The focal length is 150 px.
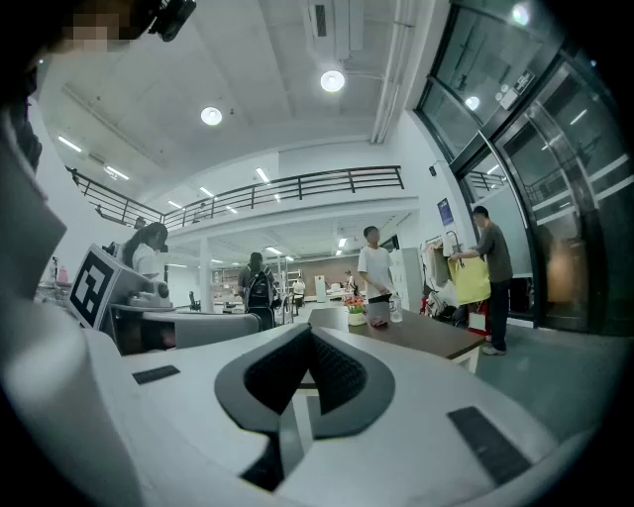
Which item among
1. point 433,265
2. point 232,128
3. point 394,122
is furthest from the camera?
point 232,128

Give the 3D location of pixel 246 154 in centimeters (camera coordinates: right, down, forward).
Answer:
(-195.3, -279.1, 366.1)

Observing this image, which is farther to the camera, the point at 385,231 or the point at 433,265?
the point at 385,231

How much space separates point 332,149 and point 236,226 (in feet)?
10.849

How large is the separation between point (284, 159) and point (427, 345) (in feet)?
15.353

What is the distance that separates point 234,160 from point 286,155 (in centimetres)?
160.5

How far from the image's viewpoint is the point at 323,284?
583.4 centimetres

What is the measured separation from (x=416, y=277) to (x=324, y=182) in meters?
3.166

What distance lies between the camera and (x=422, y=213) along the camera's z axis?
2810 millimetres

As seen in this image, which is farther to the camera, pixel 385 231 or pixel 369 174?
pixel 385 231

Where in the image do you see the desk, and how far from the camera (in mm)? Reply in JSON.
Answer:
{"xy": [426, 336], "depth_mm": 539}

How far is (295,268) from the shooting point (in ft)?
19.782

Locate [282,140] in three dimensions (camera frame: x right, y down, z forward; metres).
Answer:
(-0.884, -3.167, 3.626)

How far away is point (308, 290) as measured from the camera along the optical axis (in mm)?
5862

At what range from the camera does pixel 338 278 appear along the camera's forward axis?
5.942m

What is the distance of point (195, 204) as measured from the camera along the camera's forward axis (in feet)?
12.432

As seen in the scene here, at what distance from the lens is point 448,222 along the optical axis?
209.7cm

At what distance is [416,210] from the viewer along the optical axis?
9.825 ft
